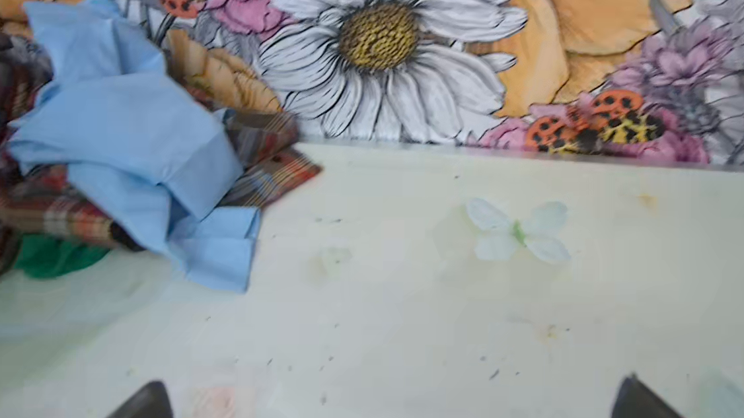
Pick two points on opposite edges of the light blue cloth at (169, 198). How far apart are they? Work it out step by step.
Physical size ≈ 29.5 cm
Endpoints: (53, 68), (246, 284)
Apparent size = √((246 - 53)² + (284 - 68)²) = 290 px
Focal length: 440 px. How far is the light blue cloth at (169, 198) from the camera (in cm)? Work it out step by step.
Distance from the camera = focal length · physical size / apparent size = 440 · 29.5 / 290 = 44.8 cm
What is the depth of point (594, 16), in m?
0.461
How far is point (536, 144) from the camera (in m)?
0.570
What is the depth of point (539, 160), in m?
0.532
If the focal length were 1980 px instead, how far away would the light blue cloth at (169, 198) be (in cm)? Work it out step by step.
Distance from the camera = focal length · physical size / apparent size = 1980 · 29.5 / 290 = 201.4 cm
